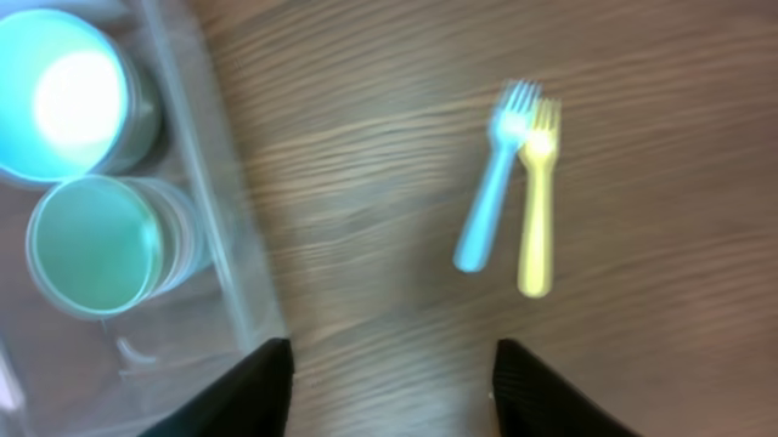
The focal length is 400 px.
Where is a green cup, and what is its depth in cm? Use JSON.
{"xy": [117, 248], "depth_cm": 22.5}
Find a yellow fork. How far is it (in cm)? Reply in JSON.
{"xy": [539, 153], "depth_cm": 32.3}
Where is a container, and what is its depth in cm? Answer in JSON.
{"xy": [101, 375], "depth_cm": 35.7}
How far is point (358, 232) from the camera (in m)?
0.339
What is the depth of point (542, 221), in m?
0.327
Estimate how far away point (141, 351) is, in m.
0.354
